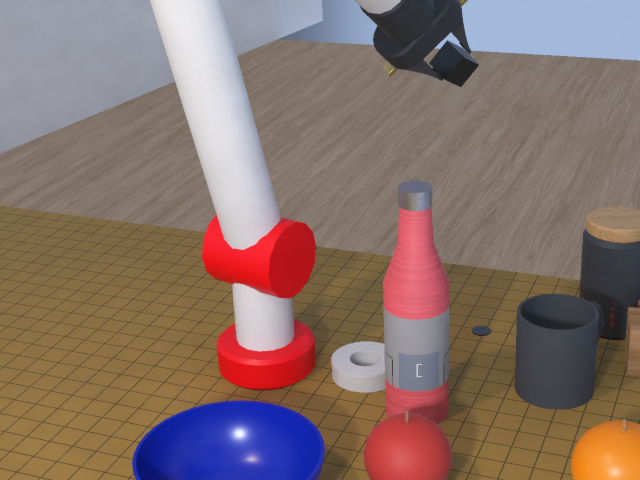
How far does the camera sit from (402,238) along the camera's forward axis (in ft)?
3.278

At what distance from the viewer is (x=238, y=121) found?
1.003m

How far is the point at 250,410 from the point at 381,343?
0.691 ft

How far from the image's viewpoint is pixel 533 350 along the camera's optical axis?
106.0cm

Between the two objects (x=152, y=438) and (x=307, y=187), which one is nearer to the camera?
(x=152, y=438)

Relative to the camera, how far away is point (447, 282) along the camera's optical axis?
3.339 feet

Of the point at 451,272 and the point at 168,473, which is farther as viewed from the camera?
the point at 451,272

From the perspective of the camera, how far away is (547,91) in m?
4.951

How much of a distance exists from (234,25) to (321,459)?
16.191 ft

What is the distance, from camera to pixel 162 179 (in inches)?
163.50

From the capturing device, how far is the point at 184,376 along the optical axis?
1.160m

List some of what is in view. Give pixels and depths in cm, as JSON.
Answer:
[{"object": "mug", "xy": [557, 354], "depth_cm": 105.0}]

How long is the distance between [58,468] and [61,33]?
3886 mm

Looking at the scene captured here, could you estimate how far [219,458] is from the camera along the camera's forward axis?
0.999 meters

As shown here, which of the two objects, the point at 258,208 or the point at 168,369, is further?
the point at 168,369

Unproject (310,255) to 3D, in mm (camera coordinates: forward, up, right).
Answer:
(1118, -15, -9)

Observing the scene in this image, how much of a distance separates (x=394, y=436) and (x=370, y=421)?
0.140m

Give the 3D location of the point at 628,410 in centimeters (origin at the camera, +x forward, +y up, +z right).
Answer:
(106.8, -16.2, 29.2)
